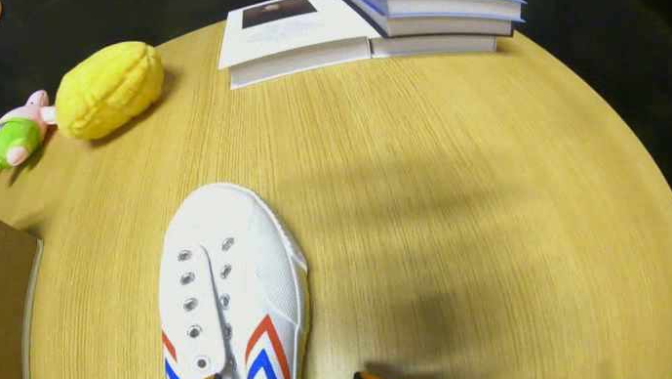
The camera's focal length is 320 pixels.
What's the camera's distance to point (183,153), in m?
0.301 meters

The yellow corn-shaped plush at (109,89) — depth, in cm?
29.6 centimeters

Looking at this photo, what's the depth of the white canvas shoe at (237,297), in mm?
162 millimeters

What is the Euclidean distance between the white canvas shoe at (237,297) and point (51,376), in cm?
27.1 centimeters

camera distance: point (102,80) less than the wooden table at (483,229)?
no

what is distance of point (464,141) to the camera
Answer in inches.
10.2 inches

